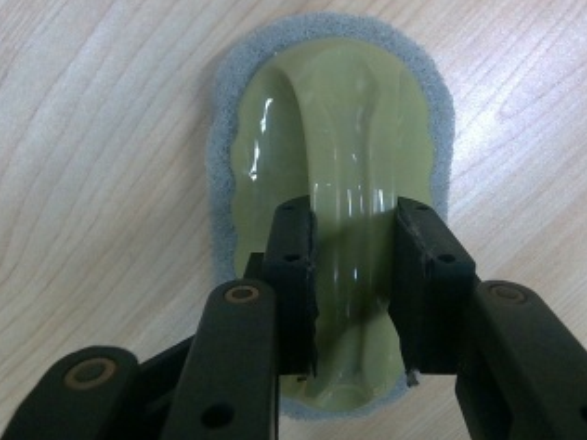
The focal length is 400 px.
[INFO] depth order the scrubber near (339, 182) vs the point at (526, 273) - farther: point at (526, 273)
